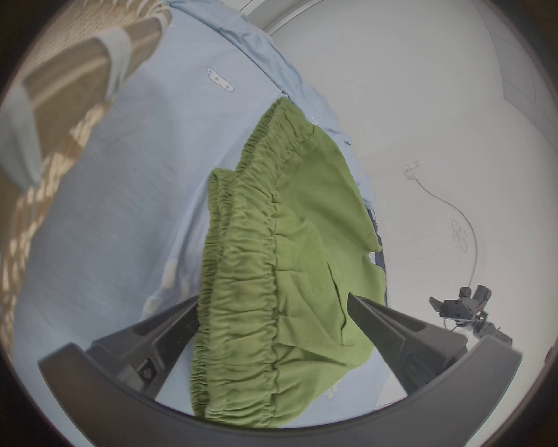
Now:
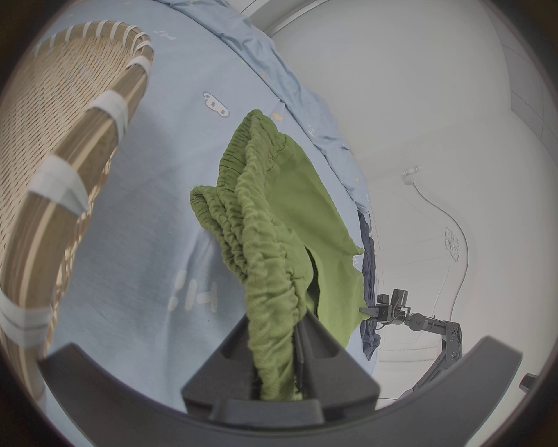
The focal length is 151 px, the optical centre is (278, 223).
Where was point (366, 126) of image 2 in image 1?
[364, 125]
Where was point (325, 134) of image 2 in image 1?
[328, 126]
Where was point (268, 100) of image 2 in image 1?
[271, 90]
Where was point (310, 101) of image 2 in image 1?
[311, 94]
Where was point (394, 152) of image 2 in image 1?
[393, 148]
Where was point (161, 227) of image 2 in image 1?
[144, 189]
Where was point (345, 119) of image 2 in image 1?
[342, 119]
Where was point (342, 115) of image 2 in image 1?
[339, 114]
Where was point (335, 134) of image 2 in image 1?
[337, 128]
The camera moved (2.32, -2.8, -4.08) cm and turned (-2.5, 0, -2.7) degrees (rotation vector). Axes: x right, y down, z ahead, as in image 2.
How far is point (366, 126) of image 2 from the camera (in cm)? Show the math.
Match in image 1: (364, 125)
Lens distortion: too large to triangulate
Depth ≈ 123.5 cm
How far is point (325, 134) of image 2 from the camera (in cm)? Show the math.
Match in image 1: (328, 126)
Lens distortion: too large to triangulate
Depth ≈ 49.4 cm
